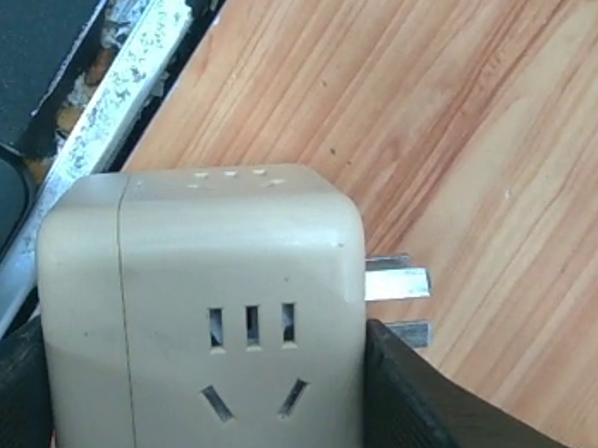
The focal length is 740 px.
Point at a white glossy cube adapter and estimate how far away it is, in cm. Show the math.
Pixel: (200, 260)
Endpoints: (47, 341), (364, 324)
Size in the image = sqrt((364 - 47)^2 + (341 - 324)^2) = 317 px
Actual size ≈ 5.5 cm
Depth = focal length * actual size / size in the image = 740 * 5.5 / 317 = 12.8 cm
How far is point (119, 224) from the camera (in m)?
0.125
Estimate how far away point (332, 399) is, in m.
0.132
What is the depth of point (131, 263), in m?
0.124
